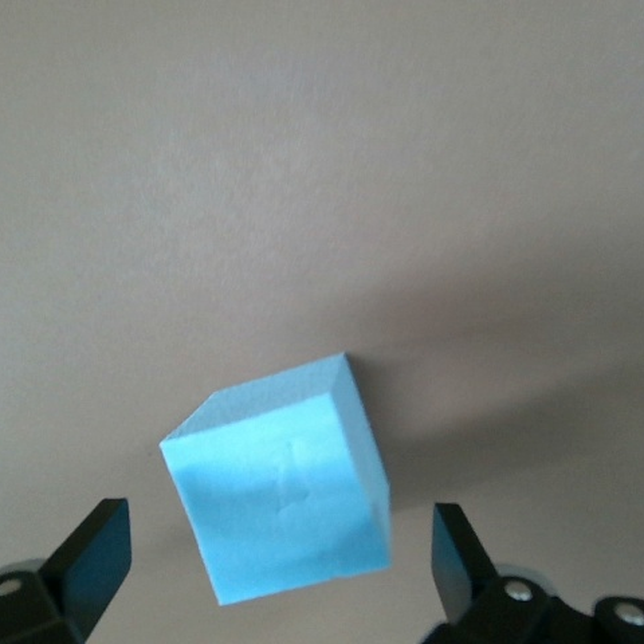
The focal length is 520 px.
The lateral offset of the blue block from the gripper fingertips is 0.2 cm to the left.
